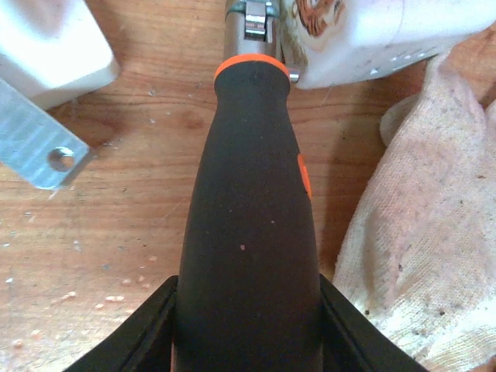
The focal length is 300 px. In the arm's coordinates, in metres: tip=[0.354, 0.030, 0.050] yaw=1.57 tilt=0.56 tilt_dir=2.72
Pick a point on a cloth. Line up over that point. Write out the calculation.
Cloth: at (418, 233)
Going straight down, the gripper lands at: (248, 288)
Error right in the picture ≈ 0.080 m
Error up in the picture ≈ 0.012 m
Picture right, in the arm's axes = (cos(yaw), sin(yaw)) = (cos(1.57), sin(1.57)) = (0.001, 1.000)
Picture up, in the arm's axes = (-sin(yaw), cos(yaw)) = (-1.000, 0.001)
Move = error right × picture right + error up × picture up = 0.080 × (0.001, 1.000) + 0.012 × (-1.000, 0.001) = (-0.012, 0.080) m
Goal = tip + move = (0.354, 0.030) + (-0.012, 0.080) = (0.342, 0.110) m
Length of the move = √((-0.012)² + 0.080²) = 0.081 m
Lined up already (within 0.02 m)? 0.081 ≥ 0.02, so no
